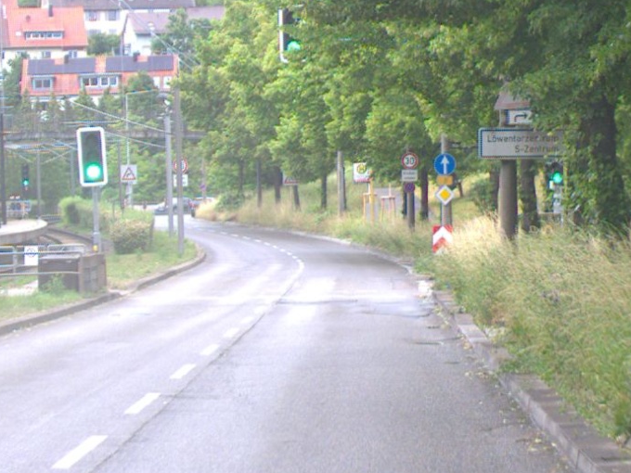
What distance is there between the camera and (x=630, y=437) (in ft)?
70.5

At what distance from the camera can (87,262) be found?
6288cm

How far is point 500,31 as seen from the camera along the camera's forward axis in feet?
128

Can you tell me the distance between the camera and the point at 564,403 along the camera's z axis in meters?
26.2
